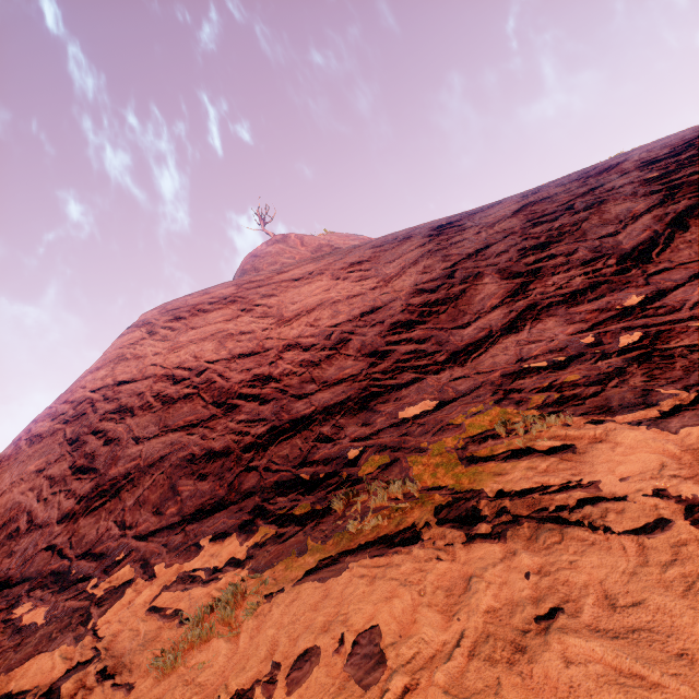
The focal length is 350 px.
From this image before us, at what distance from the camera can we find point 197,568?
3324mm

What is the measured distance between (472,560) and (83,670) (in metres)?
2.88

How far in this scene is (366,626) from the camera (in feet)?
5.85

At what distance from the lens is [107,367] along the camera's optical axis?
9500 millimetres

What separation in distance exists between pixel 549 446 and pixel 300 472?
2710 mm

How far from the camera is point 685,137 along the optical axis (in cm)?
861

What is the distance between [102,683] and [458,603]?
7.95 ft

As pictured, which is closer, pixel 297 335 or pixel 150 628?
pixel 150 628

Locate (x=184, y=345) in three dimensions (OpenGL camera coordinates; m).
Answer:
(-4.45, 0.10, -9.41)

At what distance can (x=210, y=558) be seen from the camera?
134 inches

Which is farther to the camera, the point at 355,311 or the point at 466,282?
the point at 355,311

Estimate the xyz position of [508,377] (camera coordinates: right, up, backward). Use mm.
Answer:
(1863, -327, -4098)

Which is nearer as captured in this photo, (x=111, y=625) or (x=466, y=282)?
(x=111, y=625)

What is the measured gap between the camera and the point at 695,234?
16.2ft

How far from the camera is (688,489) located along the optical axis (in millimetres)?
1717

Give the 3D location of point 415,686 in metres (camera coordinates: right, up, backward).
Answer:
(0.26, -1.34, -1.39)

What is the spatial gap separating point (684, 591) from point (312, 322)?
777 centimetres

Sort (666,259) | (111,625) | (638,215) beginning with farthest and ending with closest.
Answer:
(638,215), (666,259), (111,625)

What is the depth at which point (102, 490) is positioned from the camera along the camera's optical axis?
17.8 ft

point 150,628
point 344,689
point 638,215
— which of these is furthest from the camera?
point 638,215

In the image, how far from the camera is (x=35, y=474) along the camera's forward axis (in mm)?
6367

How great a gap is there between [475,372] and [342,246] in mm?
23719

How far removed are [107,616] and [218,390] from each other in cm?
428
